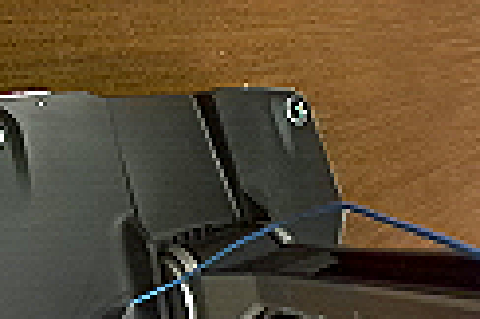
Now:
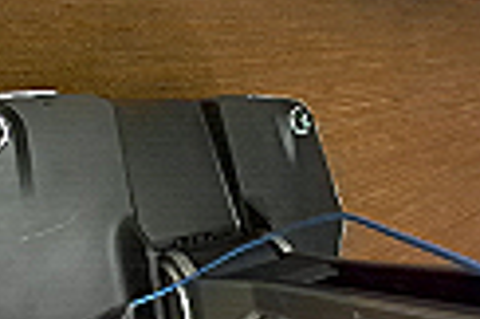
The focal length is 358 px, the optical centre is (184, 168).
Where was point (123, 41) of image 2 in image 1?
[116, 35]
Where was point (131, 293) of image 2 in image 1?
[133, 291]
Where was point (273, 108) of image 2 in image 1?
[269, 98]
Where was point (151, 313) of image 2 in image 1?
[155, 308]
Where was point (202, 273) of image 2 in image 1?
[203, 269]
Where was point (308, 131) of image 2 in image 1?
[305, 120]
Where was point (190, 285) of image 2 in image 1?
[192, 281]
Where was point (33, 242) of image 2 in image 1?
[34, 243]
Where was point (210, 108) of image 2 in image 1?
[205, 100]
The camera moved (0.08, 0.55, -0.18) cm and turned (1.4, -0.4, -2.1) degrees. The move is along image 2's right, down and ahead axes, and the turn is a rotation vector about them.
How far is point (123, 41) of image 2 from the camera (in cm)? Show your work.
In image 1: (116, 35)
Lens distortion: small
Corrected for the turn = (116, 35) rotated by (-1.4, 0.4, 2.1) degrees = (124, 43)
Disparity in y = 43 − 41 = 2 px, too small to triangulate
Depth by eye ≈ 71.4 cm
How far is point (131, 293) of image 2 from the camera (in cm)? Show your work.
In image 1: (133, 291)
Lens distortion: small
Corrected for the turn = (133, 291) rotated by (-1.4, 0.4, 2.1) degrees = (130, 299)
Disparity in y = 299 − 293 = 6 px, too small to triangulate
Depth by eye ≈ 45.7 cm
